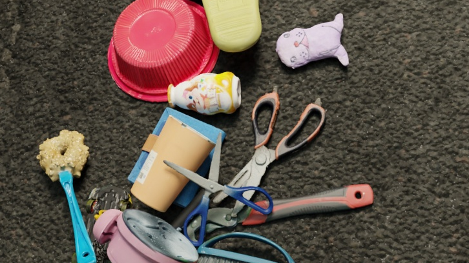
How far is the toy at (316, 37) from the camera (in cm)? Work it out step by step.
Edges: (275, 49), (345, 50)
Actual size parallel to the image plane ≈ 10.7 cm
Size in the image = sqrt((345 - 275)^2 + (50 - 49)^2) = 70 px
Focal length ≈ 590 px
Depth = focal length * actual size / size in the image = 590 * 10.7 / 70 = 90.2 cm
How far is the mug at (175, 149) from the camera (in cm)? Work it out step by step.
Edges: (192, 126), (138, 200)
Actual size parallel to the image plane ≈ 12.9 cm
Size in the image = sqrt((192 - 138)^2 + (200 - 126)^2) = 92 px
Depth = focal length * actual size / size in the image = 590 * 12.9 / 92 = 82.7 cm
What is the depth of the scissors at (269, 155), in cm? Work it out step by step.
Edges: (211, 205), (318, 99)
Actual size parallel to the image plane ≈ 22.4 cm
Size in the image = sqrt((318 - 211)^2 + (205 - 99)^2) = 151 px
Depth = focal length * actual size / size in the image = 590 * 22.4 / 151 = 87.5 cm
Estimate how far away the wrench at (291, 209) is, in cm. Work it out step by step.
Edges: (188, 225), (373, 192)
Actual size parallel to the image plane ≈ 26.9 cm
Size in the image = sqrt((373 - 188)^2 + (225 - 192)^2) = 188 px
Depth = focal length * actual size / size in the image = 590 * 26.9 / 188 = 84.4 cm
